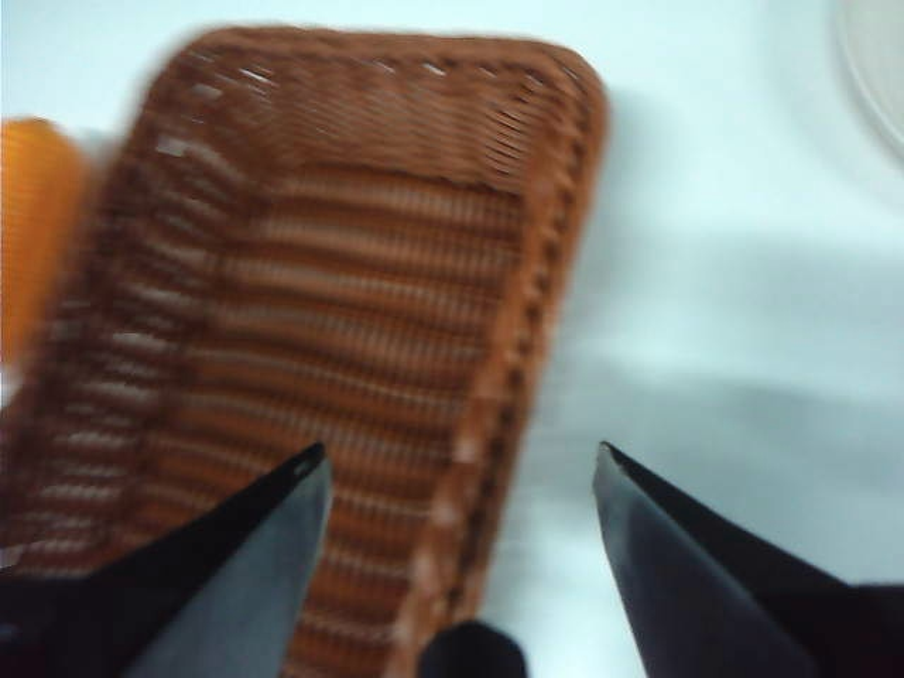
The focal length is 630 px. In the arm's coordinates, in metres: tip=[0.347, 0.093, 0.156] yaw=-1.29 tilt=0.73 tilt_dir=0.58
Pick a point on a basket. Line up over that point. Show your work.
Basket: pixel (341, 325)
Where the gripper would land: (545, 519)
Gap right in the picture ≈ -0.087 m
Gap up in the picture ≈ 0.081 m
Picture right, in the arm's axes = (cos(yaw), sin(yaw)) = (cos(-1.29), sin(-1.29)) = (0.277, -0.961)
Picture up, in the arm's axes = (-sin(yaw), cos(yaw)) = (0.961, 0.277)
Move = gap right · picture right + gap up · picture up = -0.087 · (0.277, -0.961) + 0.081 · (0.961, 0.277) = (0.054, 0.106) m
Goal = tip + move = (0.347, 0.093) + (0.054, 0.106) = (0.401, 0.199) m
Distance to move = √(0.054² + 0.106²) = 0.119 m
Lined up before the move (within 0.02 m)? 0.119 ≥ 0.02, so no
